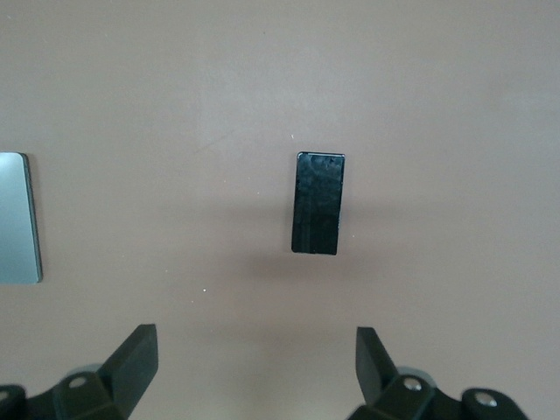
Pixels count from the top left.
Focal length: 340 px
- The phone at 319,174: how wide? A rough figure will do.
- 7 cm
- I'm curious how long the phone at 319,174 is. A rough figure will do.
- 15 cm
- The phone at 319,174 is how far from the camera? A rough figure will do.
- 51 cm
